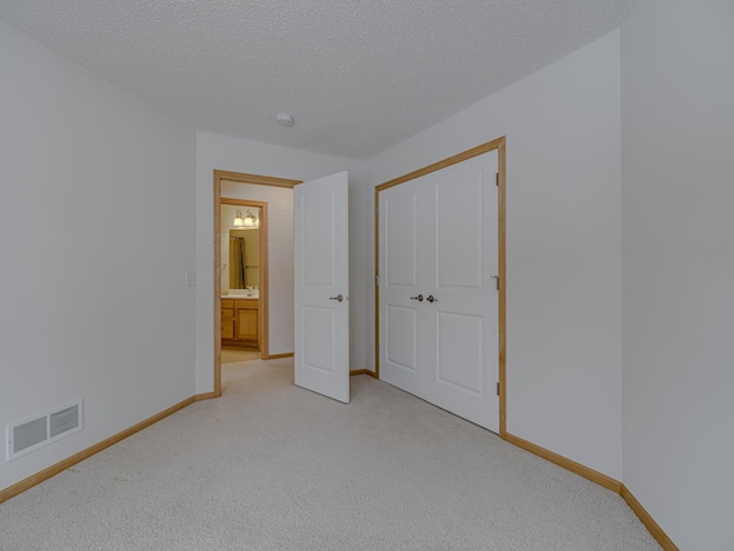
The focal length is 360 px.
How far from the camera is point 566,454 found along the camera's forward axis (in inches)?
81.0

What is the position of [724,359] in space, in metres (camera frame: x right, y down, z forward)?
(1.17, 0.27, 1.22)

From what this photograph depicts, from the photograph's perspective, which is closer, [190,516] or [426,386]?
[190,516]

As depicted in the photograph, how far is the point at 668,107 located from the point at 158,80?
2.73 metres

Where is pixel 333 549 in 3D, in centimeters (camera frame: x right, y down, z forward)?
(-14, 108, 140)

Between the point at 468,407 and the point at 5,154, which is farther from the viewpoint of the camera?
the point at 468,407

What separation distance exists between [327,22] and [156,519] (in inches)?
96.3

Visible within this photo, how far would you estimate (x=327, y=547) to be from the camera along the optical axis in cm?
141

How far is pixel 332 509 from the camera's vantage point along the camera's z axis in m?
1.65

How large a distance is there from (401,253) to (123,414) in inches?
99.6

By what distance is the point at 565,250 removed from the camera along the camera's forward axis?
6.77 ft

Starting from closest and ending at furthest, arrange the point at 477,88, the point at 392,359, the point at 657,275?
the point at 657,275, the point at 477,88, the point at 392,359

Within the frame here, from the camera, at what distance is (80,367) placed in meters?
2.05

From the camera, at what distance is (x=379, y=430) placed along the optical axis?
8.28ft

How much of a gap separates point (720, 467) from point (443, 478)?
114 cm

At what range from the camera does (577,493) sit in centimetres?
182

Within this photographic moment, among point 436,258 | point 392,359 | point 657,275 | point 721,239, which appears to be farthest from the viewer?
point 392,359

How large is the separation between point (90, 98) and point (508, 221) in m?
2.75

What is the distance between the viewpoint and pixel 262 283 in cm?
457

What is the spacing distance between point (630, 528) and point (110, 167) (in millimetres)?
3406

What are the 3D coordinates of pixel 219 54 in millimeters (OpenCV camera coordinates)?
(-836, -1246, 1973)

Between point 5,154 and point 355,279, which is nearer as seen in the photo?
point 5,154

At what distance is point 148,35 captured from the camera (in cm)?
180
